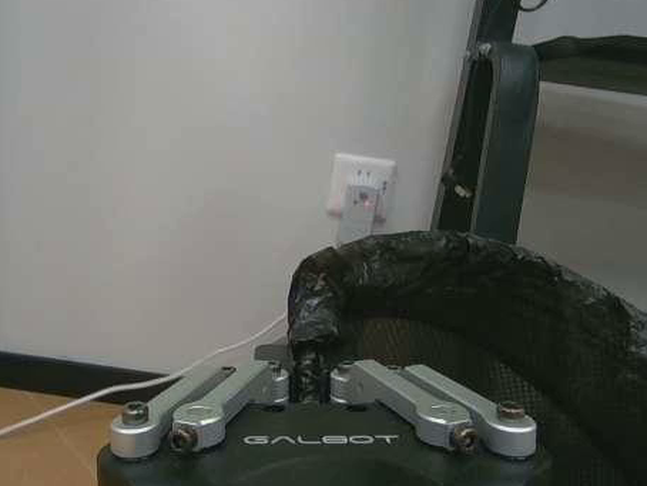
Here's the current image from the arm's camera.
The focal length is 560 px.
Camera-to-trash bin near column 499, row 318 range (cm)? Return JSON.
=> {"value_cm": 29.1}
How far away from the viewer does point column 271, row 33 sit (cm)? Return JSON.
=> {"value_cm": 74.2}
If I drew a straight line from point column 271, row 33 to the trash bin near column 499, row 318, how long would it be (cm)? Return JSON.
=> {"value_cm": 57.4}
What's the 3D distance point column 569, row 164 to point column 197, row 341 (cm)? Return JSON.
=> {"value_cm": 59.6}
Would you say point column 523, row 275 is behind point column 197, row 341, depth-wise, from the camera's view? Return JSON.
=> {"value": false}
Please tell me the depth of point column 14, row 160 as seen from the camera. (Unit: cm) Return JSON.
=> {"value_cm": 76.3}
